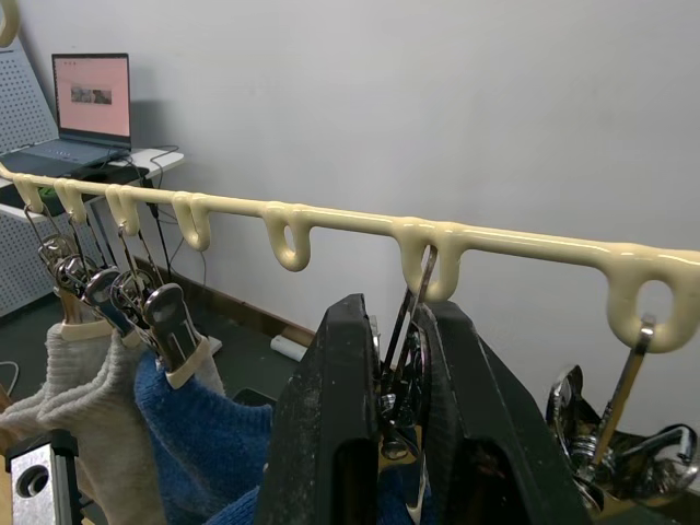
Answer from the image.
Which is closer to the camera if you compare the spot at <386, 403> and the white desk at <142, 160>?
the spot at <386, 403>
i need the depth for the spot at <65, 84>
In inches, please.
42.2 in
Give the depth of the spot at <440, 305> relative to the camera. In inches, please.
3.4 in
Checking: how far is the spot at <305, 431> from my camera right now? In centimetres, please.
6.2 cm
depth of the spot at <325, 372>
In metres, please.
0.070 m
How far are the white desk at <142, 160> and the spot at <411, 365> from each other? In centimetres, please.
110.4 cm
